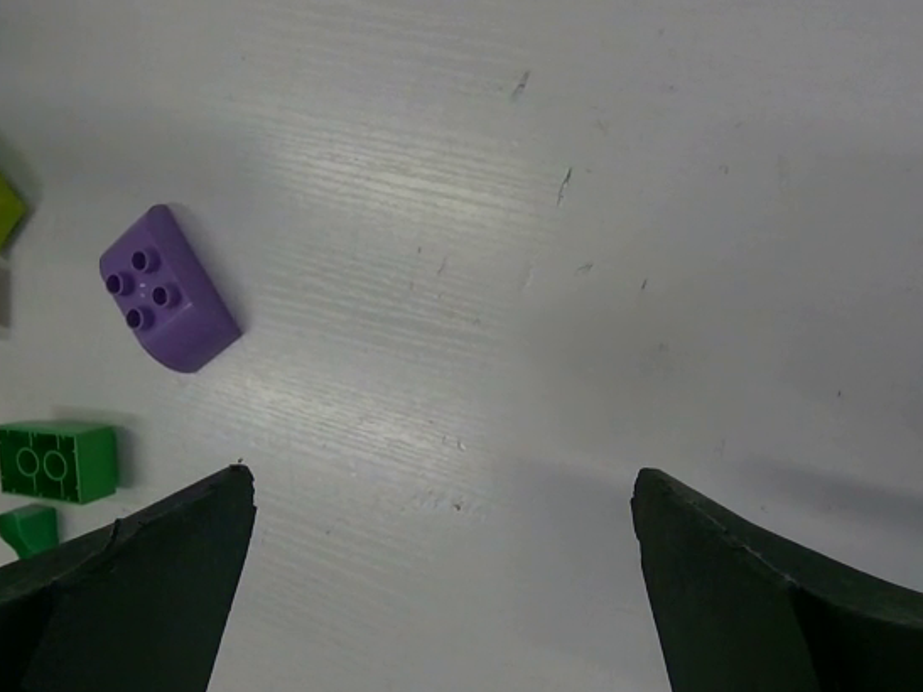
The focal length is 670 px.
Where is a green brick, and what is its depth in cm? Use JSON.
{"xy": [63, 461], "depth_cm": 28.4}
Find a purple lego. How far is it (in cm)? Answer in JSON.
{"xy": [164, 292], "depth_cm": 25.8}
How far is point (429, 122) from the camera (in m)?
0.234
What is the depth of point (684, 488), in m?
0.127
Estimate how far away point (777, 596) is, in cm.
8.0
